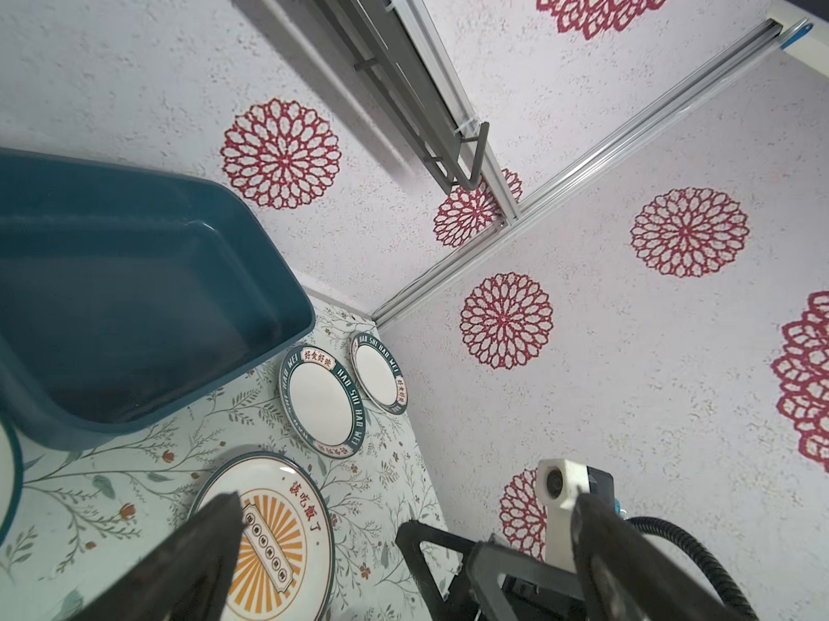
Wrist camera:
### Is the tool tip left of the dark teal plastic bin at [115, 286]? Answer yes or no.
no

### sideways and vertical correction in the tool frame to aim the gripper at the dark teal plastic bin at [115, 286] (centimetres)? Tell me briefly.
Move 30.6 cm to the left and 5.8 cm down.

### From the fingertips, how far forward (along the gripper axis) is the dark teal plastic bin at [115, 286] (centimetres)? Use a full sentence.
The approach-axis offset between the TCP and the dark teal plastic bin at [115, 286] is 29.0 cm.

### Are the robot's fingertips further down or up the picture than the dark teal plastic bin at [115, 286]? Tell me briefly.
The robot's fingertips are further down in the picture.

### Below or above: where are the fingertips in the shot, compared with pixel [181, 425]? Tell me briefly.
The fingertips appear below pixel [181, 425] in the shot.

